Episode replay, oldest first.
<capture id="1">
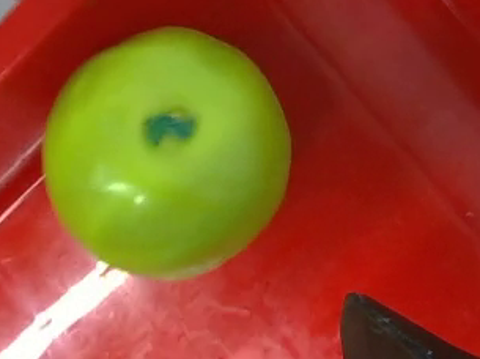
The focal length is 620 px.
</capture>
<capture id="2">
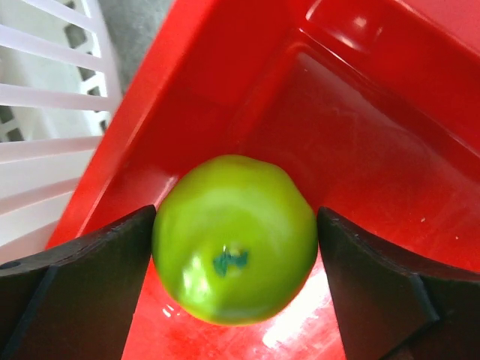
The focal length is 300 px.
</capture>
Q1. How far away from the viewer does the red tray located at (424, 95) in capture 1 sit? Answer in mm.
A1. 219

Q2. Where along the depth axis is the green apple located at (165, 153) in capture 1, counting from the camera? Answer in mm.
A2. 166

